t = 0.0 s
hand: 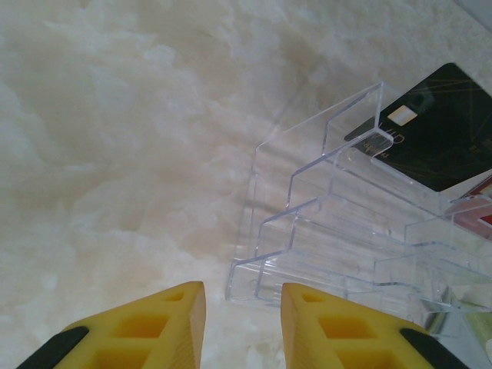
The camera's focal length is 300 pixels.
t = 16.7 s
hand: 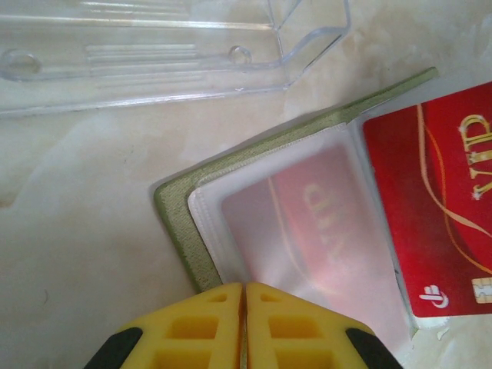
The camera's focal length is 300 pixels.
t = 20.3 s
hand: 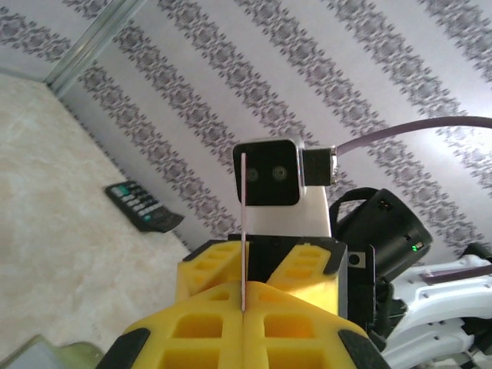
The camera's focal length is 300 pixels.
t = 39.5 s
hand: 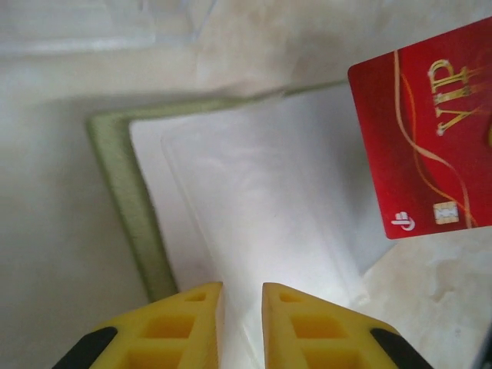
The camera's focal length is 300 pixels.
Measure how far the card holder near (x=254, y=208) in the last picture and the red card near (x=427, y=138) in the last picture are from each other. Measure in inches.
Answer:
About 3.0 in.
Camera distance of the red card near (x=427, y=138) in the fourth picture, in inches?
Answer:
About 4.9 in.
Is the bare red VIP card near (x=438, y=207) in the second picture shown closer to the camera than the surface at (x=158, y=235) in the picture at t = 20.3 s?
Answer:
Yep.
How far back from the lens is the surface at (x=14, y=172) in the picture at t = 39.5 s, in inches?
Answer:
About 3.6 in.
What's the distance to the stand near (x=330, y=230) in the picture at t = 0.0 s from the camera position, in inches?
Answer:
About 9.1 in.
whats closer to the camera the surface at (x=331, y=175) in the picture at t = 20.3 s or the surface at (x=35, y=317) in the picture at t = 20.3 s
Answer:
The surface at (x=331, y=175) in the picture at t = 20.3 s.
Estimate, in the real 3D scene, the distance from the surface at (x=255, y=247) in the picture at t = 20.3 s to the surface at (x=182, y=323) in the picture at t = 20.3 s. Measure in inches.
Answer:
About 4.5 in.
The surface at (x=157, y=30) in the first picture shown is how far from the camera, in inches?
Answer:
About 7.4 in.
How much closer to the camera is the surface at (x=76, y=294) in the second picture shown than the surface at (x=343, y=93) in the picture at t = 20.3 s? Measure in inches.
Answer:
23.0 in.
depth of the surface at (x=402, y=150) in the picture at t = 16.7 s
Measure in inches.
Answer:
About 4.3 in.
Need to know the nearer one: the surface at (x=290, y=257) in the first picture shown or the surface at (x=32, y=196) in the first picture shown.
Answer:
The surface at (x=32, y=196) in the first picture shown.
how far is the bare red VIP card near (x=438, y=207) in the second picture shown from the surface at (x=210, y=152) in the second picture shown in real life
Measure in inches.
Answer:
About 3.3 in.
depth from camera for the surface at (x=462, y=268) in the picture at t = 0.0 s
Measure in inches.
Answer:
About 12.4 in.
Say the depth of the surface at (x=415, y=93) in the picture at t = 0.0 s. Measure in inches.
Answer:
About 5.0 in.
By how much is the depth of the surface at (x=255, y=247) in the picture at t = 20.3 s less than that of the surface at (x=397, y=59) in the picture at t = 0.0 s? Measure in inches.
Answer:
5.5 in.
